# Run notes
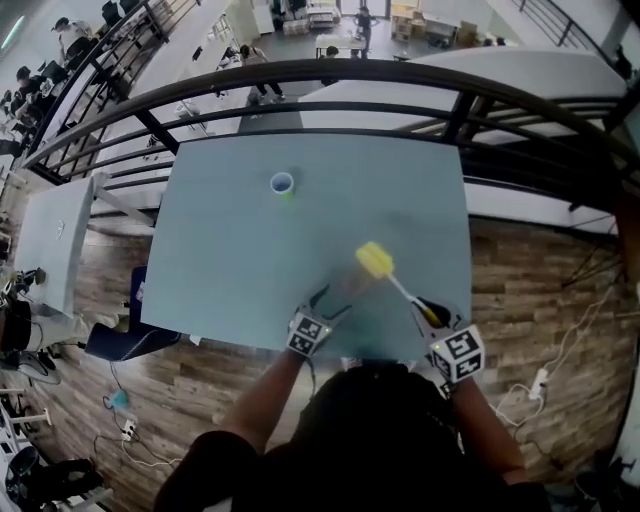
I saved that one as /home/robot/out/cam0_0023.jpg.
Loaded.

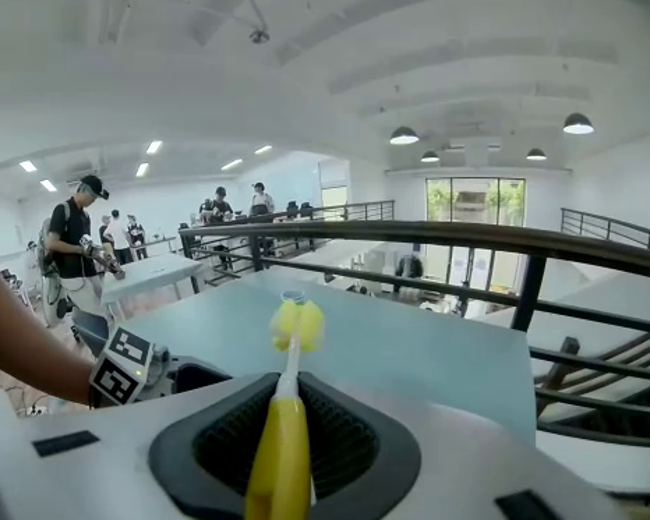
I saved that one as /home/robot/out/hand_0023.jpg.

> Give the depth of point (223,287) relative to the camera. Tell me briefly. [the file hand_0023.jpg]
Looks like 97.5 centimetres.
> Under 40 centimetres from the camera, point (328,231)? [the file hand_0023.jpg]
Nope.
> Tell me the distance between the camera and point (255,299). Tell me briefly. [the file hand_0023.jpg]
Depth: 84.8 centimetres.
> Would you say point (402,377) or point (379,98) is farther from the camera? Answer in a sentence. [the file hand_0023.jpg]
My answer is point (379,98).
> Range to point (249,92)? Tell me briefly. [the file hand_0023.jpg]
Somewhere near 276.3 centimetres.
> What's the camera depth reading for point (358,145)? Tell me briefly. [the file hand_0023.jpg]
About 548.6 centimetres.
